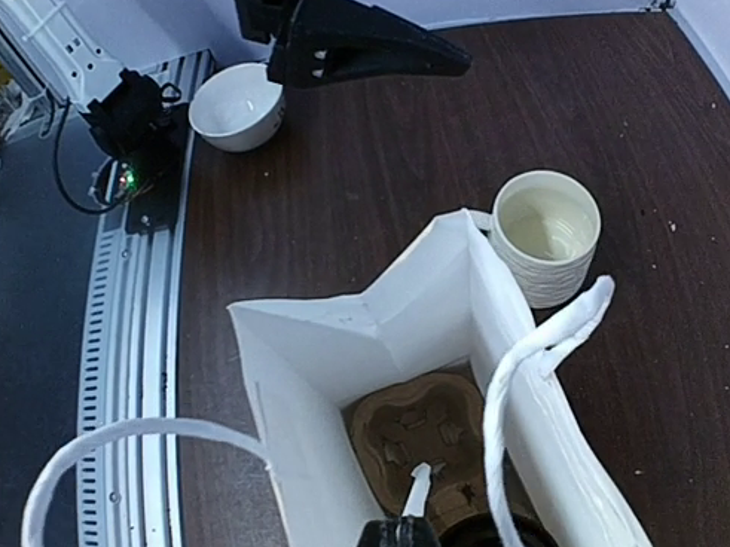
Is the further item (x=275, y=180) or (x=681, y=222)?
(x=275, y=180)

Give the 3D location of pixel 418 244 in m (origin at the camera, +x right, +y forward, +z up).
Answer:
(0.021, 0.195, 0.011)

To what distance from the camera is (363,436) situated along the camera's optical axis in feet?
1.276

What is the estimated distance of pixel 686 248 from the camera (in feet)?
1.446

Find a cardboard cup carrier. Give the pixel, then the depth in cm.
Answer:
(425,431), 40.2 cm

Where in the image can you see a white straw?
(418, 491)

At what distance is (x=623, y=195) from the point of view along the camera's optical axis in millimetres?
479

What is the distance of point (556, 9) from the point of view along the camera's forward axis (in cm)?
66.7

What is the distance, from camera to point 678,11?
602 mm

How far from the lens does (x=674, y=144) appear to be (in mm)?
495

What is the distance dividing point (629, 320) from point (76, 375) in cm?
57.8

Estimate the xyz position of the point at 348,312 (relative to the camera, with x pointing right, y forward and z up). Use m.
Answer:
(-0.007, 0.207, -0.016)

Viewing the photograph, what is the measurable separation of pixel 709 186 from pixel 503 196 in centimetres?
27.6

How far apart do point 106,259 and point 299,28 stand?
48.6cm

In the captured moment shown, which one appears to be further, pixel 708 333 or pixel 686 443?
pixel 708 333

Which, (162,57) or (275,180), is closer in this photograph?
(275,180)

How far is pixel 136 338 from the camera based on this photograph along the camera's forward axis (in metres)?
0.501

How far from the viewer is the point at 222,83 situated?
1.862ft

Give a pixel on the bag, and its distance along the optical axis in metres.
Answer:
(344, 350), 0.249 metres

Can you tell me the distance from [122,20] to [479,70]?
523mm
